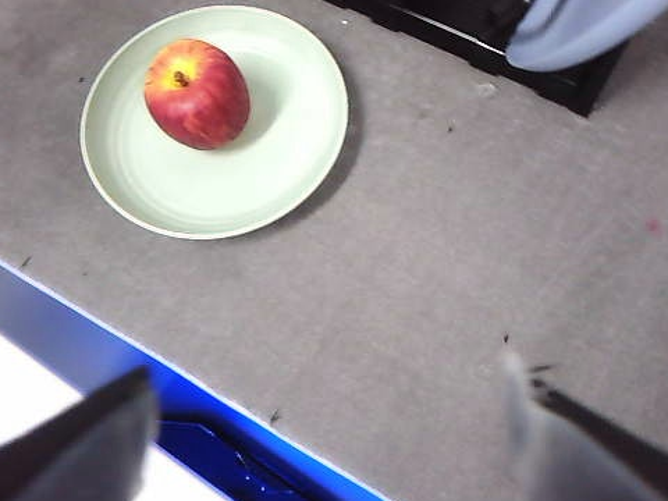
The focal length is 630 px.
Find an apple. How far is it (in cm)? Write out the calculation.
Position in the image: (194, 86)
Opposite edges: (148, 69), (246, 118)
Apparent size = √((246 − 148)² + (118 − 69)²) = 110 px
Actual size ≈ 7.4 cm
Distance = focal length × actual size / apparent size = 630 × 7.4 / 110 = 42.4 cm
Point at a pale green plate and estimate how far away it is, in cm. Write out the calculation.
Position in the image: (176, 188)
Opposite edges: (93, 182), (335, 61)
Apparent size = √((335 − 93)² + (182 − 61)²) = 271 px
Actual size ≈ 20.3 cm
Distance = focal length × actual size / apparent size = 630 × 20.3 / 271 = 47.2 cm
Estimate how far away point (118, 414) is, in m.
0.109
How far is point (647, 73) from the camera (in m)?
0.484
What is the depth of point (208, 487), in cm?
41.9
